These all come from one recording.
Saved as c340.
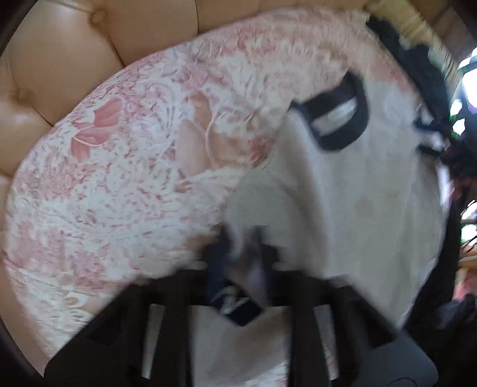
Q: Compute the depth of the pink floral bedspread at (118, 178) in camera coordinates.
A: ~11.2 cm
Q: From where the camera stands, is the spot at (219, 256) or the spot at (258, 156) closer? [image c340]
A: the spot at (219, 256)
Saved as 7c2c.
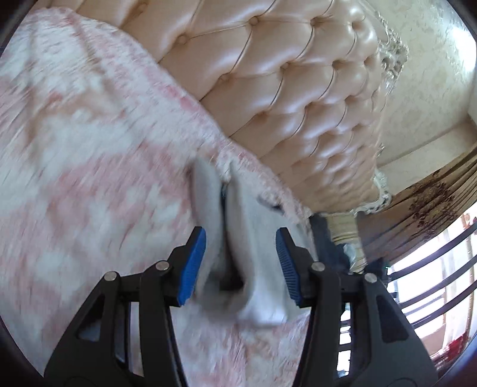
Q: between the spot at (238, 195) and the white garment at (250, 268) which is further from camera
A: the spot at (238, 195)
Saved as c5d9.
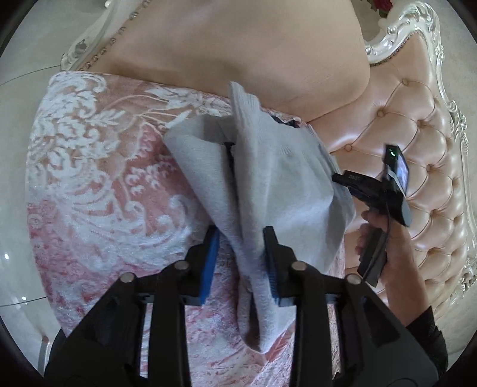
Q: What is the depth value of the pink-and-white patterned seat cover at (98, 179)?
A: ~9.3 cm
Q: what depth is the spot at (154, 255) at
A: ~10.6 cm
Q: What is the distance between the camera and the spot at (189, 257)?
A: ~8.2 cm
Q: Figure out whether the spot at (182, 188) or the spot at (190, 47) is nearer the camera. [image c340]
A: the spot at (182, 188)
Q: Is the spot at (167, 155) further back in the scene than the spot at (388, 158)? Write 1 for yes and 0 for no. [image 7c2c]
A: 0
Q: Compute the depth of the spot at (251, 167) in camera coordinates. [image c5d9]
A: ~11.7 cm
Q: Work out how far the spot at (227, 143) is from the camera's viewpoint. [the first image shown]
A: ~13.6 cm
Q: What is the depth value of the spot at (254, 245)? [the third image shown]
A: ~10.3 cm
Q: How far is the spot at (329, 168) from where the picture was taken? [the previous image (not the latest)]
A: ~69.6 cm
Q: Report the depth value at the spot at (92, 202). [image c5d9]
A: ~8.7 cm
